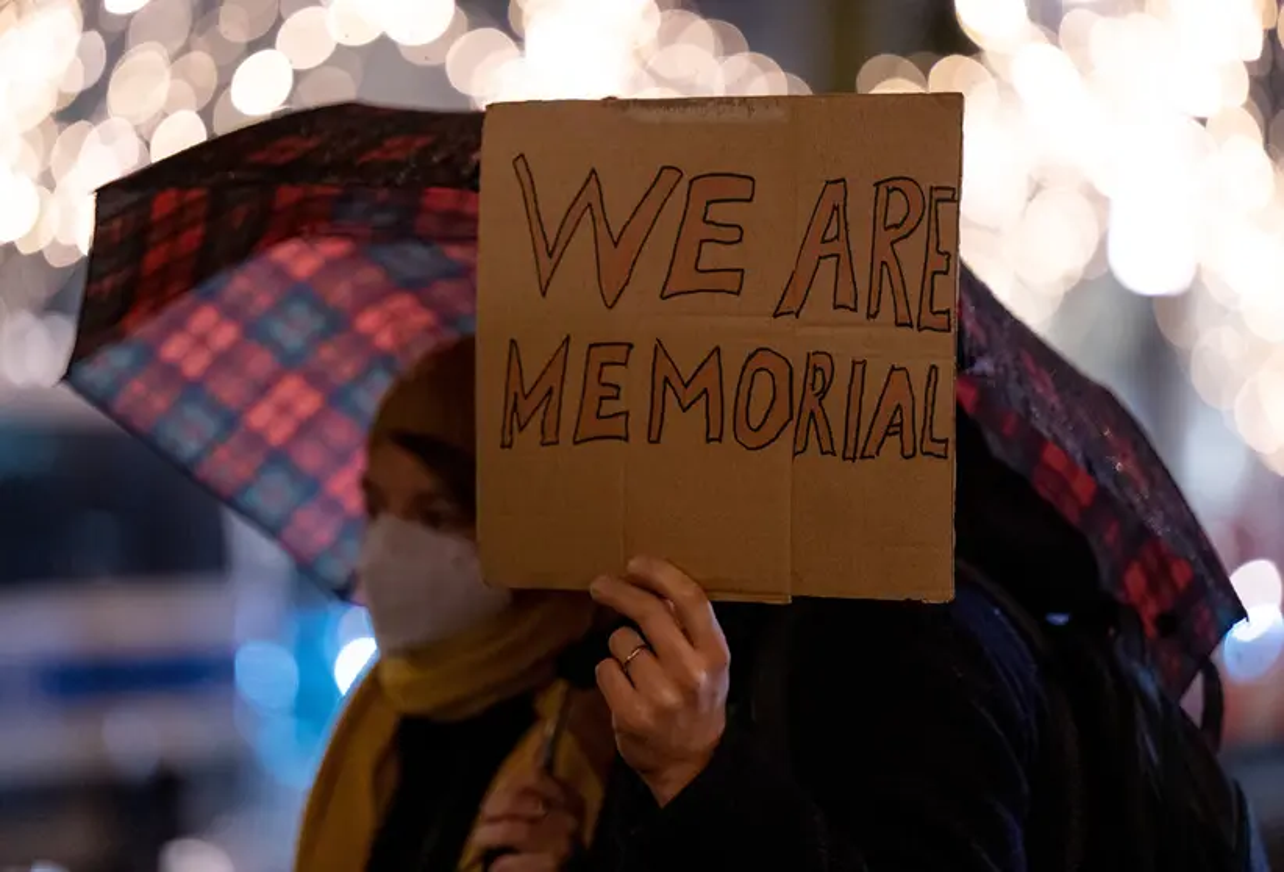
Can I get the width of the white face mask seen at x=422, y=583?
0.4 feet
